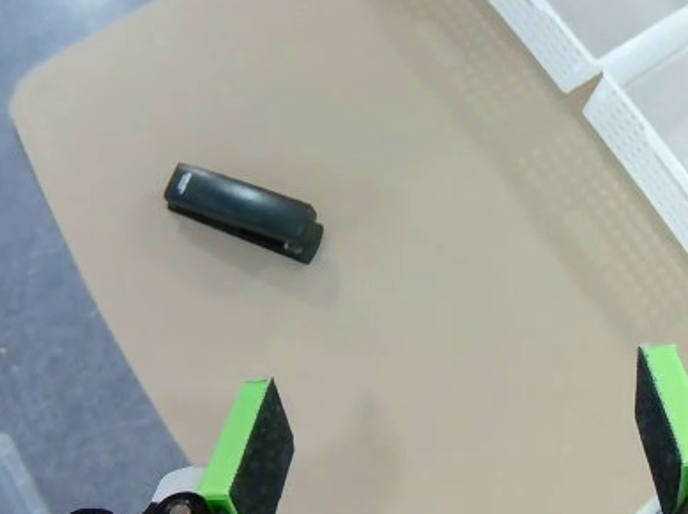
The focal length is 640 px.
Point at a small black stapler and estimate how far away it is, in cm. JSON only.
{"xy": [273, 221], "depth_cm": 43.3}
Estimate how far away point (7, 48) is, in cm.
144.5
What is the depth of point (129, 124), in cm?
49.4
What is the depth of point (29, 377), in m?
1.21
